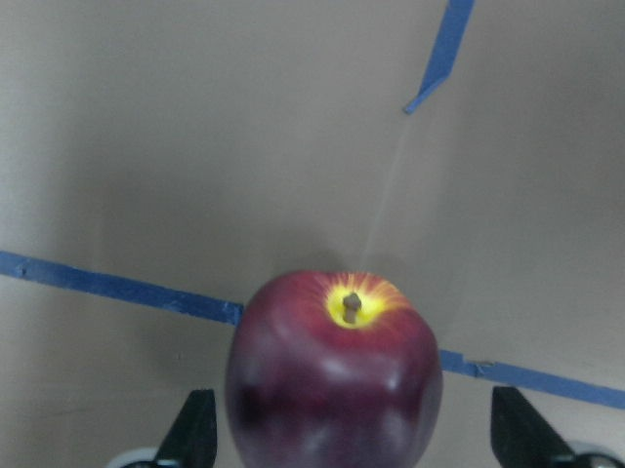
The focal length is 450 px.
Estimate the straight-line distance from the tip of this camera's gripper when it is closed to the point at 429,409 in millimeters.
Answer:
38

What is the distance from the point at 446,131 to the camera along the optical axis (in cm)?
19.8

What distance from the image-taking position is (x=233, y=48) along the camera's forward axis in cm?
18.2

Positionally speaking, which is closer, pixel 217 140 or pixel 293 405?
pixel 293 405

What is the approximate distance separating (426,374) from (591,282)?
11.4cm

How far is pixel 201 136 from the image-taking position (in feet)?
0.619

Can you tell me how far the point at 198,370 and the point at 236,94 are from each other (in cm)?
12.7

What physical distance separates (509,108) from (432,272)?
0.080 m

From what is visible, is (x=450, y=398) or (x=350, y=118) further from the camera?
(x=450, y=398)

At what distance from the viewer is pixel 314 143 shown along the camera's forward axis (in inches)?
7.62

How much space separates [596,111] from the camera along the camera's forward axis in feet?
0.663

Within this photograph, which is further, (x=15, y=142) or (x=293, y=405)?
(x=15, y=142)

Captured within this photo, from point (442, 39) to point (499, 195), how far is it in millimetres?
73

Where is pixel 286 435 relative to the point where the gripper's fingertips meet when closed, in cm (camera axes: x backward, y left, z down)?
(0.4, 2.2, 1.2)

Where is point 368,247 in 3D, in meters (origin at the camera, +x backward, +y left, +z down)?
(-0.207, -0.024, 0.005)

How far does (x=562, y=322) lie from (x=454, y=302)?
5.7cm

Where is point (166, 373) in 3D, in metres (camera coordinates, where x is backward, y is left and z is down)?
(-0.211, 0.069, 0.064)

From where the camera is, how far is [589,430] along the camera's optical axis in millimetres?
241

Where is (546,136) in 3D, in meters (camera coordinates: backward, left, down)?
(-0.203, -0.104, -0.044)

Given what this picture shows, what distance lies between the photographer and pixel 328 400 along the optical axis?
0.151 m

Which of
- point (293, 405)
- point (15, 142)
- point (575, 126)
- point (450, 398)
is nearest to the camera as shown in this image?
point (293, 405)

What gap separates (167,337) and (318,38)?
14.6cm

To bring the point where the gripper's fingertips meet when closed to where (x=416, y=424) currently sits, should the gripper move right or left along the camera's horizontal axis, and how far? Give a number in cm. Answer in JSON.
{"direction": "right", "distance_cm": 2.5}

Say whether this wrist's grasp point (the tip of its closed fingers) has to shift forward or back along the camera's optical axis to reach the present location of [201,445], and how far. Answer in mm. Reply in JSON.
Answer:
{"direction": "back", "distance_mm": 30}

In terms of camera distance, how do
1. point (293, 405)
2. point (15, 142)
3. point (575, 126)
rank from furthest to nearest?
point (575, 126) > point (15, 142) > point (293, 405)

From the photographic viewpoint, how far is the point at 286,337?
156 mm

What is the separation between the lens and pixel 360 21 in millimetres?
184
